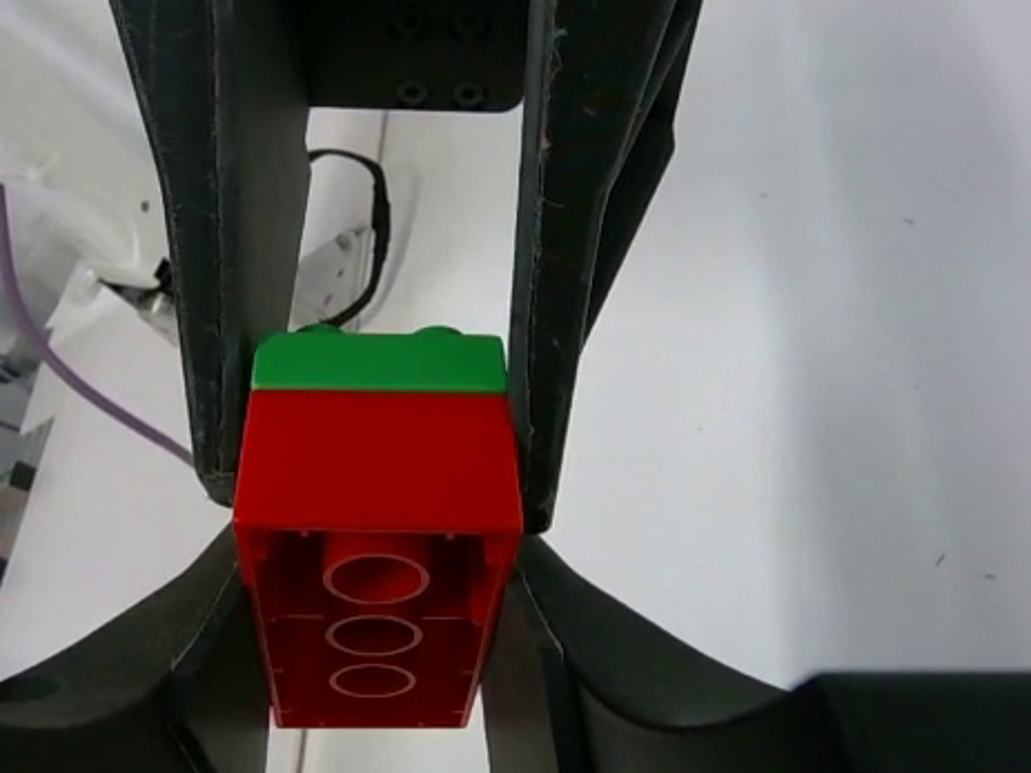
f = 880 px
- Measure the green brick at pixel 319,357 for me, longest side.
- It measures roughly 3.1cm.
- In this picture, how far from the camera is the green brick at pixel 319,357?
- Around 11.0cm.
